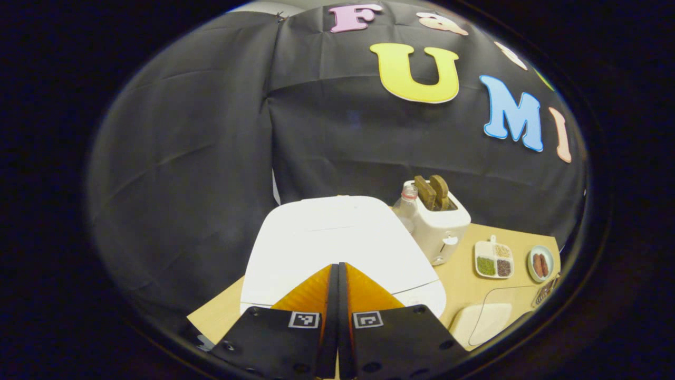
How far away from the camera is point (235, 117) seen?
57.4cm

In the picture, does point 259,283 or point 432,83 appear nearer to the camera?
point 259,283

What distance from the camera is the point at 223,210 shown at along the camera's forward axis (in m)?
0.604

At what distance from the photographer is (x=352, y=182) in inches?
29.27

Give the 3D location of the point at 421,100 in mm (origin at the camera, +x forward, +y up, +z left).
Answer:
(482, 393, -313)

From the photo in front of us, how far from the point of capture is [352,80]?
546 mm

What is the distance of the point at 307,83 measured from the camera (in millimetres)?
606

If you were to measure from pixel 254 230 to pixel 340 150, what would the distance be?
0.611 meters

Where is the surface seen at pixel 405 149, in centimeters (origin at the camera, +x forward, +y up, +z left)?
(59.9, 19.2, -26.2)

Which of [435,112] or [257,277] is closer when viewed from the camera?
[257,277]

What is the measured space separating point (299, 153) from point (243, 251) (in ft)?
2.037

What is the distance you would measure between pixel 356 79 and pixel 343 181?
0.517m

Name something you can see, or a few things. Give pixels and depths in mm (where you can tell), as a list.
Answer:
- rice tray [488,319]
- white rice cooker [337,232]
- white toaster [440,227]: 324 mm
- bottle [406,207]: 372 mm

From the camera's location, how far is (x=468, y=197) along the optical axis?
56.1 centimetres

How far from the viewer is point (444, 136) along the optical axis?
514 mm

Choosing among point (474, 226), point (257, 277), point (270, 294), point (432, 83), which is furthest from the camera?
point (474, 226)

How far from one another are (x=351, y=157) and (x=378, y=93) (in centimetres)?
32.9

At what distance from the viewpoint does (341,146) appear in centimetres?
68.9
